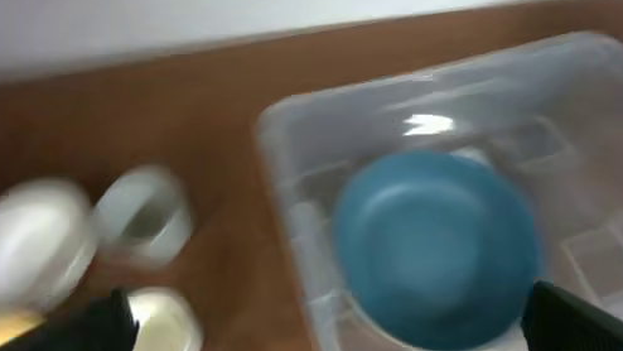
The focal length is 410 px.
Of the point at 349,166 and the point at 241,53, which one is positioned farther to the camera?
the point at 241,53

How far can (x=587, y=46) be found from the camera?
57.2 centimetres

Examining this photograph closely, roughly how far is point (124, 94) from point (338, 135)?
11.77 inches

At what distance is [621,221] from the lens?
465 millimetres

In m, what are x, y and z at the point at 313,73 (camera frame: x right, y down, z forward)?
(0.003, -0.142, 0.568)

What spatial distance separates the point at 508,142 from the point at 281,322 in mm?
354

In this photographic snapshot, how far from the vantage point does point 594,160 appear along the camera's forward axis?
499mm

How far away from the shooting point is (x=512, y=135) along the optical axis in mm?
516

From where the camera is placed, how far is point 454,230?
0.440 meters

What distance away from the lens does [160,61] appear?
583 millimetres

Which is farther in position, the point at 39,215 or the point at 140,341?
the point at 39,215

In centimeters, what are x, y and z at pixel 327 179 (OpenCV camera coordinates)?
(2.0, 0.5, 49.6)

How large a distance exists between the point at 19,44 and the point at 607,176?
79.6 cm

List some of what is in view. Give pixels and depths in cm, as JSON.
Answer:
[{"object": "cream cup", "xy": [168, 331], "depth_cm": 42.5}, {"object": "white bowl", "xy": [24, 263], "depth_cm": 45.9}, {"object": "grey cup", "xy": [144, 214], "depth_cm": 44.0}]

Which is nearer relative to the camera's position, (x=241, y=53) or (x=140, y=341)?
(x=140, y=341)

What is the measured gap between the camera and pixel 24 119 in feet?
1.793

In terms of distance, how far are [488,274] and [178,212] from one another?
31.6cm

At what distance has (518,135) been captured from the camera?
51.6cm
